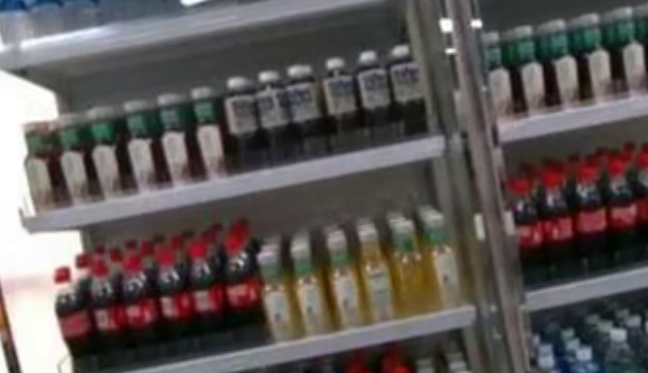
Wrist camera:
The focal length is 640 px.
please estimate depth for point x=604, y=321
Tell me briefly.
Point x=604, y=321 is at a depth of 1.39 metres.
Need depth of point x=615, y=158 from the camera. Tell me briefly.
The camera is separated from point x=615, y=158 by 1.40 metres.
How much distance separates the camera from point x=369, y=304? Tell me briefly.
Looking through the camera, point x=369, y=304 is about 1.32 metres away.
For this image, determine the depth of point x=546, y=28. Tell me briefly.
The z-distance from the camera to point x=546, y=28 is 1.34 metres.
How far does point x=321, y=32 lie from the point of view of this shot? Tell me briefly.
The camera depth at point x=321, y=32 is 1.54 metres.
